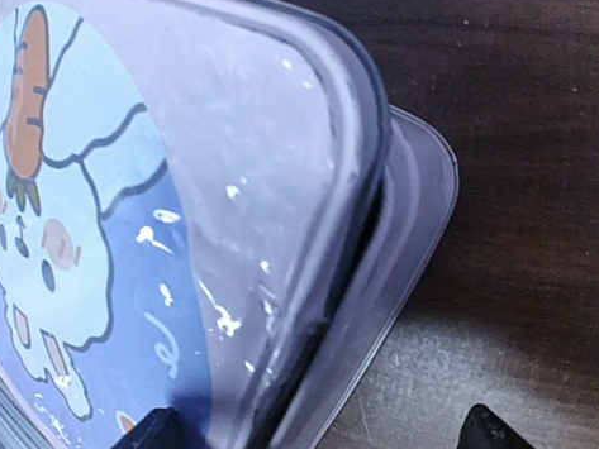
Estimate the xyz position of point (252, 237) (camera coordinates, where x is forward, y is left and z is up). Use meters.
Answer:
(0.069, 0.007, -0.002)

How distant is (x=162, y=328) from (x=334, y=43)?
0.064 metres

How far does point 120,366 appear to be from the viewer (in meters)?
0.097

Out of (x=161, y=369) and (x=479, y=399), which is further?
(x=479, y=399)

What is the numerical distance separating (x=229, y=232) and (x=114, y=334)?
49mm

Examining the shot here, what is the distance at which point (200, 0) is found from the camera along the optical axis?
68 mm

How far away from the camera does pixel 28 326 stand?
4.98 inches

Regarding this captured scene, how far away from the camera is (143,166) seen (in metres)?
0.079

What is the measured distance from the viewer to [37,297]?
117 millimetres

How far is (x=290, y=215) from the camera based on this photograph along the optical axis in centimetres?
6.4

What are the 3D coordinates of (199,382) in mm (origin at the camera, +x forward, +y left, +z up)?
(83, 21, -32)

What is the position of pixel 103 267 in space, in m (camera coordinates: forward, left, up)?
(0.093, 0.046, -0.010)

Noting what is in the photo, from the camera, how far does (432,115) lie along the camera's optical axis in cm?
11.7

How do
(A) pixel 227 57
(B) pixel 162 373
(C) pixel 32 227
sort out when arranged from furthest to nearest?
(C) pixel 32 227, (B) pixel 162 373, (A) pixel 227 57

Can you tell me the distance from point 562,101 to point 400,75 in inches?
1.90

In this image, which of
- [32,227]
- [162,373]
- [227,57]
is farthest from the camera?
[32,227]

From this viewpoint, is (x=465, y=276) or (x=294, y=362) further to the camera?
(x=465, y=276)

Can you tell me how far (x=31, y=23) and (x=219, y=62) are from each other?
78mm

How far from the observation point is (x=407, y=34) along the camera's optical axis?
117mm

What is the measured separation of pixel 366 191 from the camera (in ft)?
0.198

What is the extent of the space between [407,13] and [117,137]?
9.0 centimetres

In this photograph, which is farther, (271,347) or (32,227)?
(32,227)

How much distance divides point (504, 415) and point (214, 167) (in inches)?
4.52
